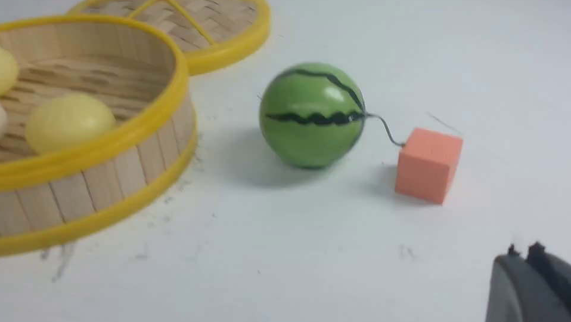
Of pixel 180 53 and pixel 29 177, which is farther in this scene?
pixel 180 53

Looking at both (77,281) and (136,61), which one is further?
(136,61)

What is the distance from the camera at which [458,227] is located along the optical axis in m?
0.35

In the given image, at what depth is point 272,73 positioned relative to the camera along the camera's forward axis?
0.53 metres

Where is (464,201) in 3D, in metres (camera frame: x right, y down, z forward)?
(0.124, 0.028, 0.370)

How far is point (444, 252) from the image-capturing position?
13.13 inches

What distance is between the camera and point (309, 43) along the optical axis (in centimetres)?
57.1

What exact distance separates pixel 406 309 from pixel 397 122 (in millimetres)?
189

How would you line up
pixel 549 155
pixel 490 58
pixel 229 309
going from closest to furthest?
pixel 229 309 < pixel 549 155 < pixel 490 58

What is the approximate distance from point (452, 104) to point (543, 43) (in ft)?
0.51

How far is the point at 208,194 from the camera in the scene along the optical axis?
389mm

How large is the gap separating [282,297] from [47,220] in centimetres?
15.5

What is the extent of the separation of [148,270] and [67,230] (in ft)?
0.21

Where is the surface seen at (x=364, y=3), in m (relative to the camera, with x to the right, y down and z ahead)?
(0.094, -0.188, 0.644)

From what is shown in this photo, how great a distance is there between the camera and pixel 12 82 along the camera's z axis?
0.45 metres

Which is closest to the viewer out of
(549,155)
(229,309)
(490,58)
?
(229,309)

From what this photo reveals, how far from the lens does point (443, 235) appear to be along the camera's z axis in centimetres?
34.6

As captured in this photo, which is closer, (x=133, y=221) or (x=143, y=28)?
(x=133, y=221)

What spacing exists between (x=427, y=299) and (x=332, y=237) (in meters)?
0.07

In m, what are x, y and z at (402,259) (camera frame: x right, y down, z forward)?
(0.072, 0.061, 0.331)

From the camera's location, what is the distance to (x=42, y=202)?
33.6cm

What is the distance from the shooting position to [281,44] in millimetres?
575

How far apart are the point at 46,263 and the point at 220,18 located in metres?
0.33
